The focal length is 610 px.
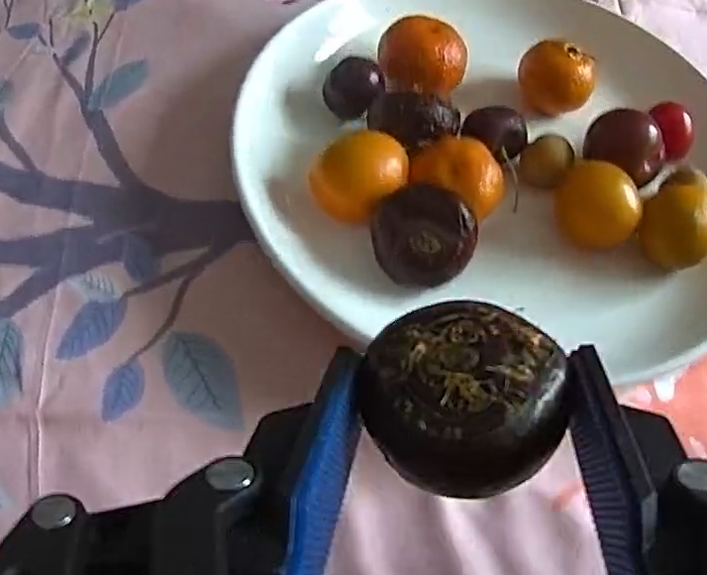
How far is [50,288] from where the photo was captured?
0.804 feet

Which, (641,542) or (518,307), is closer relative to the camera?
(641,542)

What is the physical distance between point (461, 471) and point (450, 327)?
0.027 metres

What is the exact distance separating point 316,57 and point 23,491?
0.796 feet

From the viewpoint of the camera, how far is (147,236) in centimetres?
26.0

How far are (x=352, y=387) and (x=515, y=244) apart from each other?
161mm

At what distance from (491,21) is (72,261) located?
261 millimetres

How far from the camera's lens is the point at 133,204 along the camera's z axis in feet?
0.881

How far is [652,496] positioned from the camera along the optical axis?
7.3 cm

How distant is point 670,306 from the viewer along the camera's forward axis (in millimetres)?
235

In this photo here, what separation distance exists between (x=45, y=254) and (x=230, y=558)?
224 millimetres

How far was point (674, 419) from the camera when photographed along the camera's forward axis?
0.721ft

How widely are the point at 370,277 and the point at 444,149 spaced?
0.197ft

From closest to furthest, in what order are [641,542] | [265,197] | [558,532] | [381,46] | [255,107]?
[641,542] → [558,532] → [265,197] → [255,107] → [381,46]

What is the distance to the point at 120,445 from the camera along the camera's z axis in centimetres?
21.3

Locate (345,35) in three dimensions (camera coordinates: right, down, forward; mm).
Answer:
(-7, -132, 302)

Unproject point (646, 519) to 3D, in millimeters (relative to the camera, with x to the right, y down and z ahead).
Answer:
(37, 32, 70)

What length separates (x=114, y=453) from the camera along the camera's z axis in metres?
0.211

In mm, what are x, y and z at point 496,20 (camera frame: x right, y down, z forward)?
(81, -156, 324)

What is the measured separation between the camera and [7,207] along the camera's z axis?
267 millimetres

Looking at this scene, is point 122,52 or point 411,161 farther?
point 122,52

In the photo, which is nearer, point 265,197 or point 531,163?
point 265,197

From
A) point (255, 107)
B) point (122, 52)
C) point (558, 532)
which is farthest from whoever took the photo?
point (122, 52)
